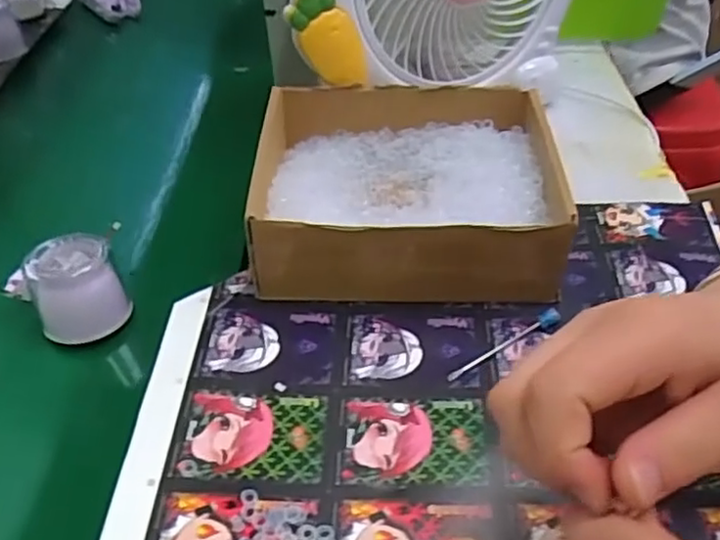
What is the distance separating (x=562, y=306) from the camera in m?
0.461

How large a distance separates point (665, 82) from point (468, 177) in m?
0.719

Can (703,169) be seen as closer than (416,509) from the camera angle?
No

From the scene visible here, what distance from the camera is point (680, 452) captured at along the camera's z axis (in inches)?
8.30

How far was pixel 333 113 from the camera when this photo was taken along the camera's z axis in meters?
0.549

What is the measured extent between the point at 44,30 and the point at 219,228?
303mm

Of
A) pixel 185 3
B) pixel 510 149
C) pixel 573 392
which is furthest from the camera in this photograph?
pixel 185 3

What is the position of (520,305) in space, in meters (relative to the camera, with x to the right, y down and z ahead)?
(0.110, 0.024, 0.464)

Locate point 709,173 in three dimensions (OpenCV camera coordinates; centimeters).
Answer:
(60.0, -16.5, 116.8)

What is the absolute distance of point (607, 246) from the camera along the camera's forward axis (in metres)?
0.502

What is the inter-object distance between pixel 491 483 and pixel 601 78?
463 millimetres

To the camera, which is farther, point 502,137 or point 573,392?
point 502,137

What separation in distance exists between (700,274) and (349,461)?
0.927 ft

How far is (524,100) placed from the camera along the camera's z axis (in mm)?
538

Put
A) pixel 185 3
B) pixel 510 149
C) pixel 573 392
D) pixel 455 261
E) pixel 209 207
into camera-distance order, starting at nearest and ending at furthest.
1. pixel 573 392
2. pixel 455 261
3. pixel 510 149
4. pixel 209 207
5. pixel 185 3

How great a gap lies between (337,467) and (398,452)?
0.036m

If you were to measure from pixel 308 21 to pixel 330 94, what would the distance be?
5.8 centimetres

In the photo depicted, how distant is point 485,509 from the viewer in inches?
14.06

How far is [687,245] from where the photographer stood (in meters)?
0.499

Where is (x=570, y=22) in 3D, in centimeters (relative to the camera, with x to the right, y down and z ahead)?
(21.9, -25.7, 70.7)

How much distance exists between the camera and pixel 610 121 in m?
0.623

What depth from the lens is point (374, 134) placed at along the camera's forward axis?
22.01 inches
